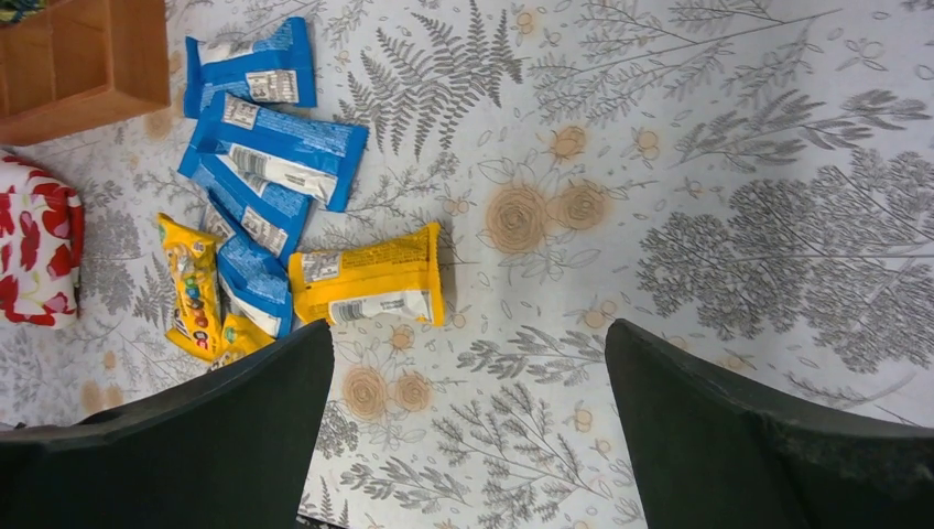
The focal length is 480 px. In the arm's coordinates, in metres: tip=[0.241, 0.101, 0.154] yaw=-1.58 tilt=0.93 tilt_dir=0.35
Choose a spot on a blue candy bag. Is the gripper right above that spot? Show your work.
Blue candy bag: at (261, 71)
Spot straight below the gripper: (577, 294)
Error right in the picture ≈ -0.231 m
Error up in the picture ≈ 0.163 m
Picture right, in the arm's axes = (cos(yaw), sin(yaw)) = (cos(-1.58), sin(-1.58)) = (-0.009, -1.000)
Picture up, in the arm's axes = (-sin(yaw), cos(yaw)) = (1.000, -0.009)
Move = error right * picture right + error up * picture up = -0.231 * (-0.009, -1.000) + 0.163 * (1.000, -0.009) = (0.165, 0.230) m
Target = tip + move = (0.241, 0.101) + (0.165, 0.230) = (0.406, 0.331) m
Length of the move = sqrt(0.165^2 + 0.230^2) = 0.283 m
Lined up (within 0.02 m)? 0.283 >= 0.02, so no
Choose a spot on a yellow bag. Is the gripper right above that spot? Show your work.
Yellow bag: at (368, 281)
Spot straight below the gripper: (577, 294)
Error right in the picture ≈ -0.133 m
Error up in the picture ≈ 0.007 m
Picture right, in the arm's axes = (cos(yaw), sin(yaw)) = (cos(-1.58), sin(-1.58)) = (-0.009, -1.000)
Picture up, in the arm's axes = (-sin(yaw), cos(yaw)) = (1.000, -0.009)
Move = error right * picture right + error up * picture up = -0.133 * (-0.009, -1.000) + 0.007 * (1.000, -0.009) = (0.008, 0.133) m
Target = tip + move = (0.241, 0.101) + (0.008, 0.133) = (0.249, 0.234) m
Length of the move = sqrt(0.008^2 + 0.133^2) = 0.133 m
Lined up (within 0.02 m)? 0.133 >= 0.02, so no
